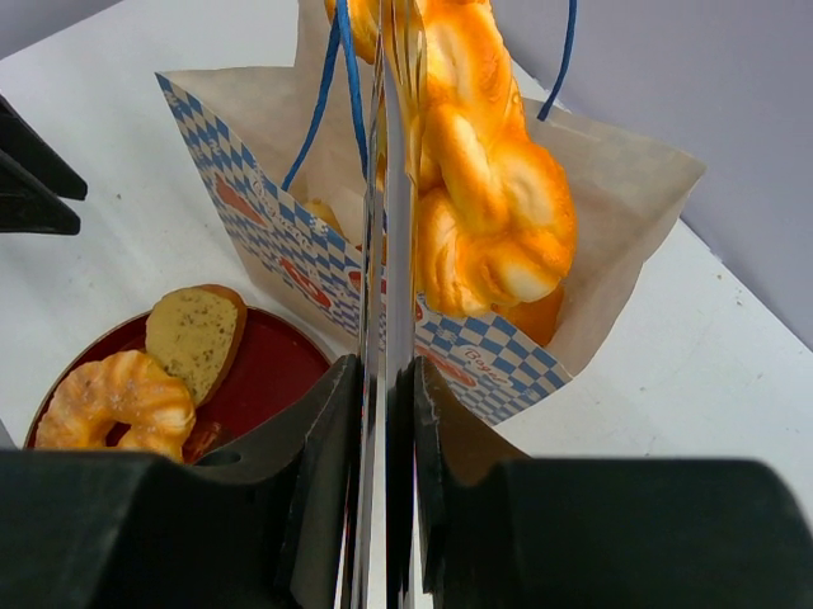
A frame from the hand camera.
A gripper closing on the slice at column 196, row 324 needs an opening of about 0.097 m.
